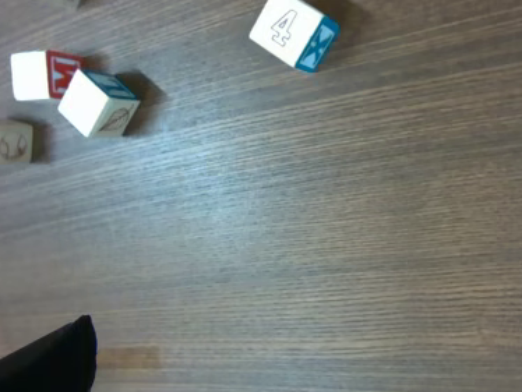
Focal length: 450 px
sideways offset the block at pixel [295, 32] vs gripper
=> For the block at pixel [295, 32]: 0.010 m to the left.
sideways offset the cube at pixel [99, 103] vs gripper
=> For the cube at pixel [99, 103]: 0.129 m to the left.
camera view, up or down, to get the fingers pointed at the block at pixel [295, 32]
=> Go up to aim at the block at pixel [295, 32].
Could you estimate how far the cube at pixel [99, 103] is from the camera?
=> About 0.269 m.
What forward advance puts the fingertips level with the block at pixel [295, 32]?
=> Looks like 0.165 m.
